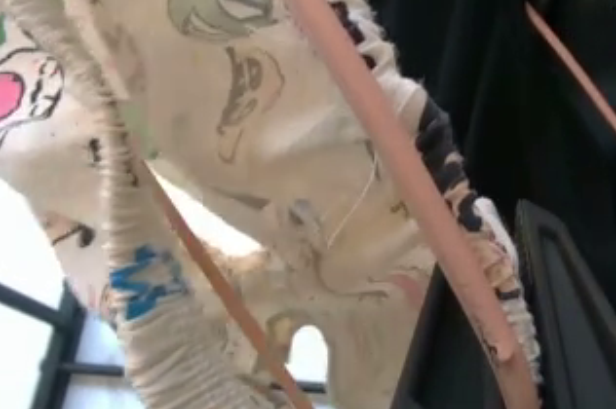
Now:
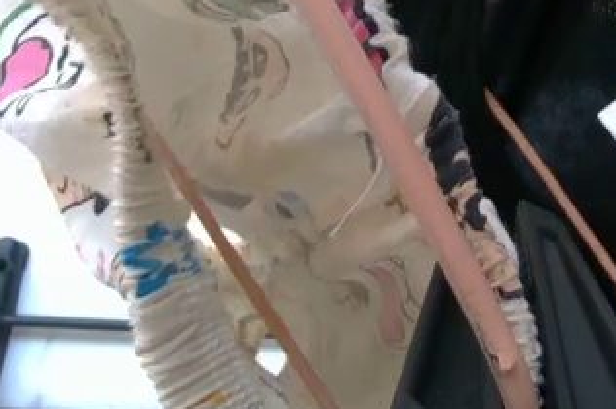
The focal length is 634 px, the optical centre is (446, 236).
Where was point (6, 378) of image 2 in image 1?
[87, 335]
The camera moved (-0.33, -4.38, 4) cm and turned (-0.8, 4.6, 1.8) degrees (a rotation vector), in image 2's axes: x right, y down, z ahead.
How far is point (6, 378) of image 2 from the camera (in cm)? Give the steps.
Same point in image 1: (87, 335)
Lens distortion: too large to triangulate
Depth ≈ 91.5 cm
